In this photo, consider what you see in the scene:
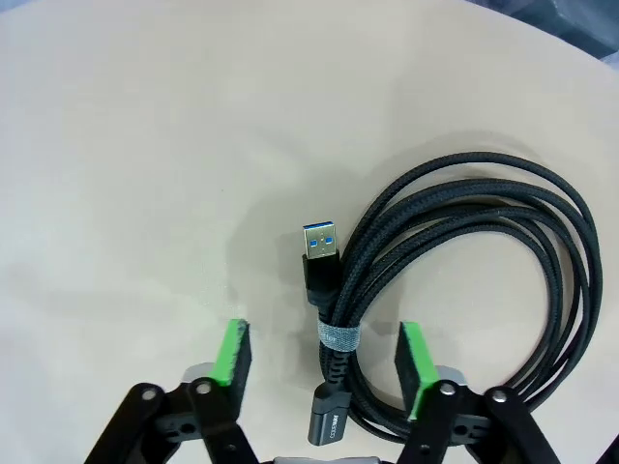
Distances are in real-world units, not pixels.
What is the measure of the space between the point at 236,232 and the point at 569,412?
25.2 centimetres

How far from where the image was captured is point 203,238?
15.2 centimetres

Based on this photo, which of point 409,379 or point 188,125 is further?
point 188,125

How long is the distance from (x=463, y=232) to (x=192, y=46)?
0.14 metres

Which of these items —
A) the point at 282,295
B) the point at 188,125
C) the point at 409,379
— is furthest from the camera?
the point at 282,295

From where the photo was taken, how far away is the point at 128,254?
156 millimetres

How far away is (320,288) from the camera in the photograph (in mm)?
139

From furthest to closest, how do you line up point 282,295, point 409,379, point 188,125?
point 282,295 > point 188,125 > point 409,379

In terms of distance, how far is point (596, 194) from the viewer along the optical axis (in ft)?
0.45

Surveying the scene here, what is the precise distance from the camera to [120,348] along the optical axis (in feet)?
0.57

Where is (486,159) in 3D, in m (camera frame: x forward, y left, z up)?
(0.130, -0.073, 0.033)

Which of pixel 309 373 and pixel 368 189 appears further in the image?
pixel 309 373

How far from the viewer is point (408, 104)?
131 millimetres

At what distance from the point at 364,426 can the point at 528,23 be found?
0.22m

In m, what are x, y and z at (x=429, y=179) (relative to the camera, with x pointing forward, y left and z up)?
(0.139, -0.050, 0.025)

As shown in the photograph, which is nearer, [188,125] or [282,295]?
[188,125]

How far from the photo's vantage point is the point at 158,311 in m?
0.16

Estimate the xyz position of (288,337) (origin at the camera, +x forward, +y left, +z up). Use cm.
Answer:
(16.4, 1.0, -4.8)

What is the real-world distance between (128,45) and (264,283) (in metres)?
0.13

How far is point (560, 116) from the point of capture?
4.99 inches

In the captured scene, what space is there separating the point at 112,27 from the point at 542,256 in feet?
0.76

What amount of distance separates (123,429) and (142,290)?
0.324 feet

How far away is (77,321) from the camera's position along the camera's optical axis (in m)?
0.17
